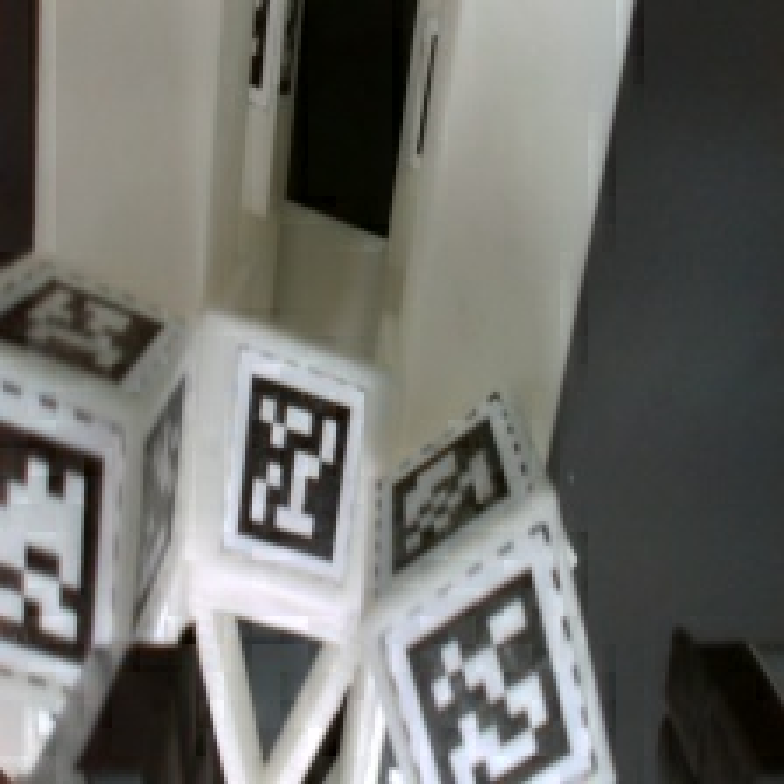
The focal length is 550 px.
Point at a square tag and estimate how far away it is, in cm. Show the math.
Location: (299, 432)
Endpoints: (231, 458), (353, 472)
Size in the image = √((353 − 231)² + (472 − 458)²) = 123 px
Actual size ≈ 2.4 cm
Distance from the camera = focal length × actual size ÷ size in the image = 550 × 2.4 ÷ 123 = 10.7 cm
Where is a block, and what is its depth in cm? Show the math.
Location: (484, 670)
Endpoints: (377, 674), (583, 632)
Size in the image = √((583 − 377)² + (674 − 632)²) = 210 px
Actual size ≈ 3.1 cm
Distance from the camera = focal length × actual size ÷ size in the image = 550 × 3.1 ÷ 210 = 8.1 cm
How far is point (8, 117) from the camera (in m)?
0.189
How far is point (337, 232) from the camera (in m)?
0.196
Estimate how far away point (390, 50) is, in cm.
19.2
